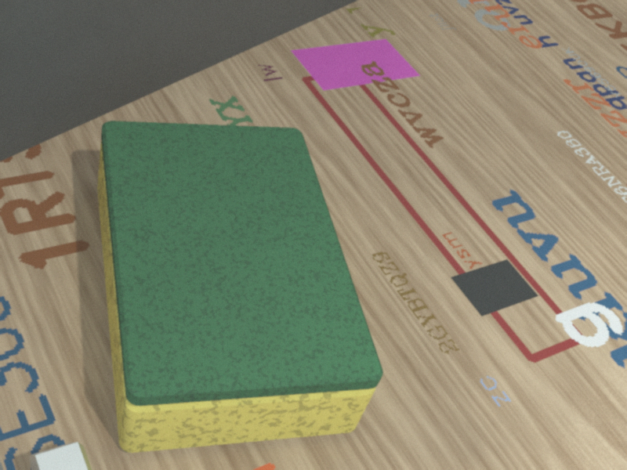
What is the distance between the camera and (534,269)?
0.310 m

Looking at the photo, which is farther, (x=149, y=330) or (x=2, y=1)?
(x=2, y=1)

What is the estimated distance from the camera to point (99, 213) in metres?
0.273

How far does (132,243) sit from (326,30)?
0.201 metres

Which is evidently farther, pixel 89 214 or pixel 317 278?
pixel 89 214

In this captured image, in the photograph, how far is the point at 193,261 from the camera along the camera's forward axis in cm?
23.2

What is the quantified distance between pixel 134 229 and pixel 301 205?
2.12 inches

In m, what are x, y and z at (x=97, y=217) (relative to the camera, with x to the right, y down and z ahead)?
(-0.073, -0.006, 0.276)

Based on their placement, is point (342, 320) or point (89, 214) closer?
point (342, 320)

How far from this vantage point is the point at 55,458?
0.194 m

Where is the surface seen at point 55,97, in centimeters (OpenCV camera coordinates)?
(-9.0, -4.8, 28.5)

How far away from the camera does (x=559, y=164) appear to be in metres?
0.363

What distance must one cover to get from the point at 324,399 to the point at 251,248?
50 mm

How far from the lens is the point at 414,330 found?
0.901 feet

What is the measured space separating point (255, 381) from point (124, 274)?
0.156 ft

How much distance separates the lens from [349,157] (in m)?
0.331

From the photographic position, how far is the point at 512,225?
32.5cm
